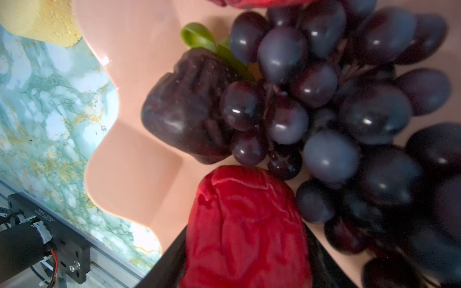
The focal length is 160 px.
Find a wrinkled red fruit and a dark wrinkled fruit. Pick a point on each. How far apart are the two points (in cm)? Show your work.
Wrinkled red fruit: at (247, 249), depth ≈ 6.3 cm
Dark wrinkled fruit: at (180, 116), depth ≈ 6.4 cm
Gap across the image ≈ 5.6 cm
Depth gap = 6.4 − 6.3 = 0.1 cm
Straight-line distance = √(gap across the image² + depth gap²) = √(5.6² + 0.1²) = 5.6 cm
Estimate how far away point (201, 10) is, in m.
0.093
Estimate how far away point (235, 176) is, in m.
0.083
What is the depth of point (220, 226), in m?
0.069
